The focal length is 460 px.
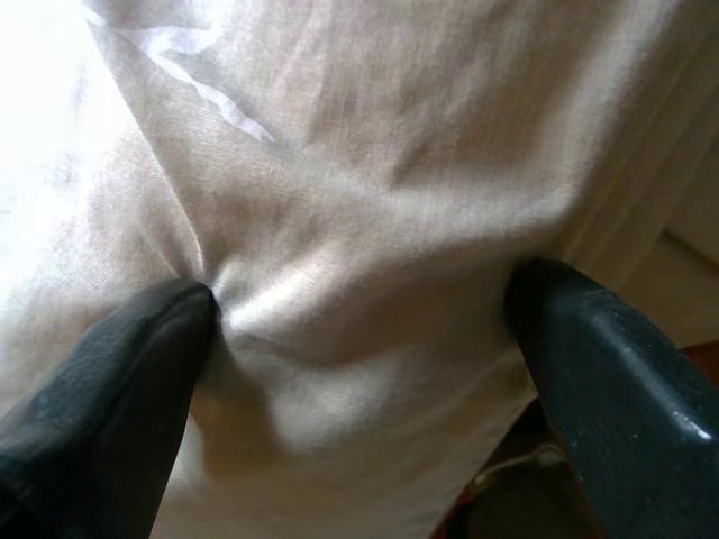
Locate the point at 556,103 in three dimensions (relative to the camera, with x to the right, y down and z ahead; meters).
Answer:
(0.033, -0.027, 0.075)

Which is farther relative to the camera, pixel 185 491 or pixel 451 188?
pixel 185 491

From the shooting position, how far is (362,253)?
79 millimetres

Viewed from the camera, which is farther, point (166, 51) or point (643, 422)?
point (166, 51)

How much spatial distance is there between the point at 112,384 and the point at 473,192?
0.062 m

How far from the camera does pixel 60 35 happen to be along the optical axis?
3.46 inches

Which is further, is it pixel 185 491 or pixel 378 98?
pixel 185 491

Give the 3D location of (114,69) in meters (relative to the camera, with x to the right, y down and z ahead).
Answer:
(-0.045, -0.036, 0.083)

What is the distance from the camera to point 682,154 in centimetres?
9.1

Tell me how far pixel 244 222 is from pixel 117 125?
0.032 meters

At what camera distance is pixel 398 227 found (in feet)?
0.256

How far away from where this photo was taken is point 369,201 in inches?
3.04

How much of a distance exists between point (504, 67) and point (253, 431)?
0.287ft

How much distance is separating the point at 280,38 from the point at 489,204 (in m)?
0.045

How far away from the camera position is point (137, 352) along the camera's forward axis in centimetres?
6.7

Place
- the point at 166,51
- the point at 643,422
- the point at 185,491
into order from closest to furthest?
the point at 643,422
the point at 166,51
the point at 185,491

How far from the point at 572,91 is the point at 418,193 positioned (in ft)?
0.100

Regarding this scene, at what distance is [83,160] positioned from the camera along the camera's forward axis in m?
0.092

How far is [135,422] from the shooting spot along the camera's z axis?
0.211ft

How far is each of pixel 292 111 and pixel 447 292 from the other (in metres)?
0.043

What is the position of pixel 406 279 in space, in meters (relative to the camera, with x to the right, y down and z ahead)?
(0.008, 0.003, 0.082)

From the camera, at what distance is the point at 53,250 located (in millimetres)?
95

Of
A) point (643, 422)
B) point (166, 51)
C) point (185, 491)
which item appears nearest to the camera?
point (643, 422)
